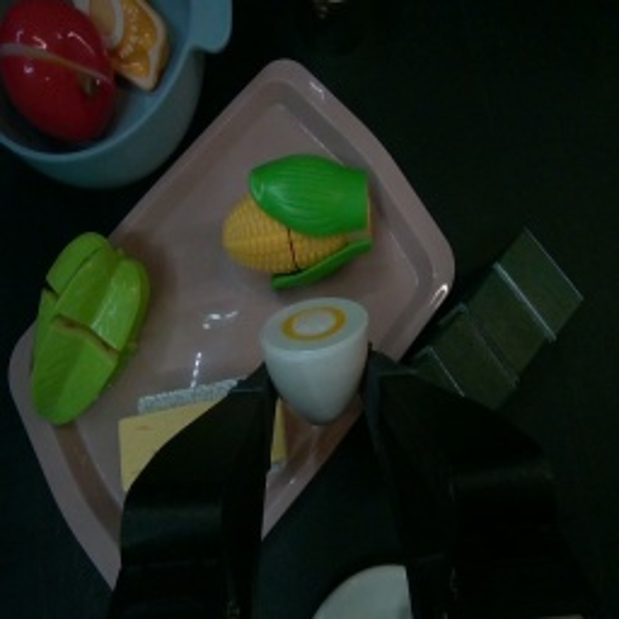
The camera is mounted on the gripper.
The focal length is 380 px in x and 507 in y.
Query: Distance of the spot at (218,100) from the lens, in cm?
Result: about 25.1 cm
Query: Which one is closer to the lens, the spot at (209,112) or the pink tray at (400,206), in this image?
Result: the pink tray at (400,206)
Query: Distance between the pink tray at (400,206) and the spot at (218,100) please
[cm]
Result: about 13.2 cm
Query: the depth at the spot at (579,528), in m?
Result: about 0.201 m
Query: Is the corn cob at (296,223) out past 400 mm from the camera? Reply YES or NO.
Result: NO
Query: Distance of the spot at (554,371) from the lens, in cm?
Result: about 21.8 cm
